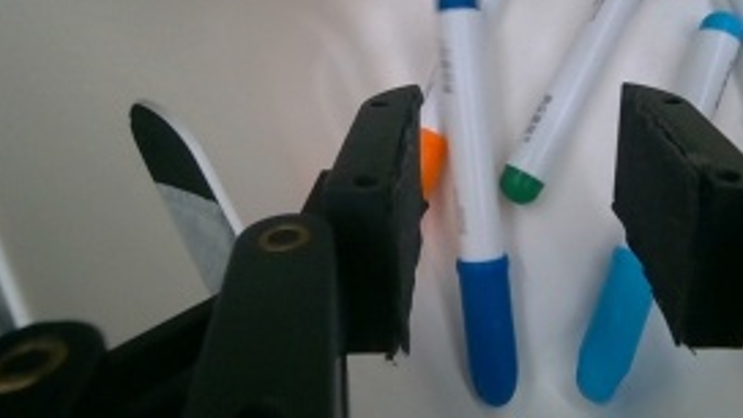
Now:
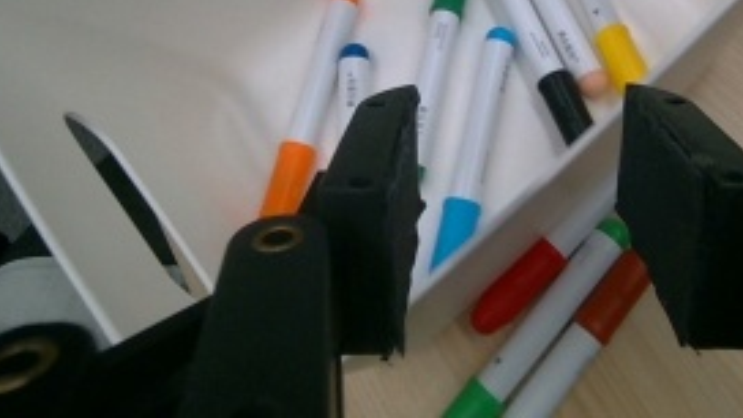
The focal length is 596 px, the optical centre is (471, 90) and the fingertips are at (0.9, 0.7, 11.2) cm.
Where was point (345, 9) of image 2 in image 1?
out of view
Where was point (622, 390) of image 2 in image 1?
out of view
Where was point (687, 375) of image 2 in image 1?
out of view
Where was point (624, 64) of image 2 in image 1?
out of view
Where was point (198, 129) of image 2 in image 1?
[292, 88]
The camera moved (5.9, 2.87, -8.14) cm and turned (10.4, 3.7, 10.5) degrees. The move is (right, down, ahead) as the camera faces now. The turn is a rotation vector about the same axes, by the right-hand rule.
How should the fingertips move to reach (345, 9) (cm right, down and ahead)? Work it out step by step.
Same point in image 1: out of view, so can't triangulate
Depth by eye ≈ 30.3 cm
Right of the camera = (x - centre x) * depth / focal length = (345 - 471) * 30.3 / 596 = -6.4 cm
Down from the camera = (y - centre y) * depth / focal length = (9 - 90) * 30.3 / 596 = -4.1 cm
From the fingertips = (right, down, depth) - fingertips = (-6.4, -4.1, 30.3) - (0.9, 0.7, 11.2) = (-7.3, -4.8, 19.1) cm
Between the fingers? no
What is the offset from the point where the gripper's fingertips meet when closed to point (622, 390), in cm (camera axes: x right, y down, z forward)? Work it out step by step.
Same point in image 1: out of view, so can't triangulate
Depth by eye ≈ 24.4 cm
Right of the camera = (x - centre x) * depth / focal length = (622 - 471) * 24.4 / 596 = 6.2 cm
Down from the camera = (y - centre y) * depth / focal length = (390 - 90) * 24.4 / 596 = 12.3 cm
From the fingertips = (right, down, depth) - fingertips = (6.2, 12.3, 24.4) - (0.9, 0.7, 11.2) = (5.3, 11.6, 13.2) cm
Between the fingers? no
